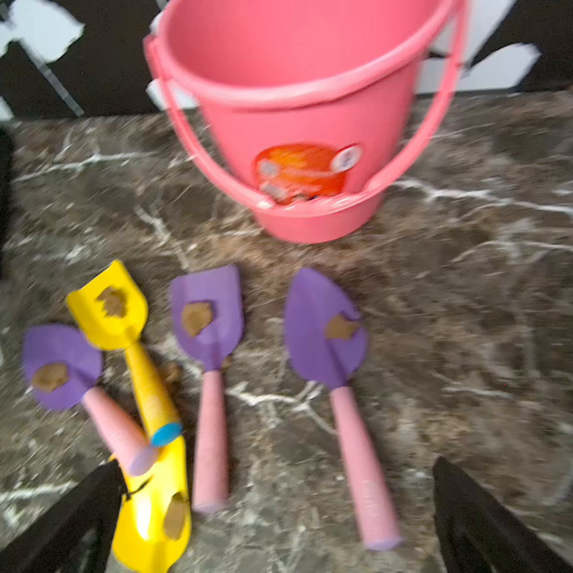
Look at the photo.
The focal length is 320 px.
Operator: Is the gripper to the left of the purple trowel at (206, 299) in the image? True or false?
Robot: false
Operator: How far do I need to slide sideways to line up with the bucket at (292, 146)? Tell me briefly.
Robot: Should be 1.1 cm to the right.
Operator: How far above or below the gripper's pointing line is the bucket at (292, 146) in the wrist camera image? Answer in a sentence.
Robot: Offset is 7.4 cm up.
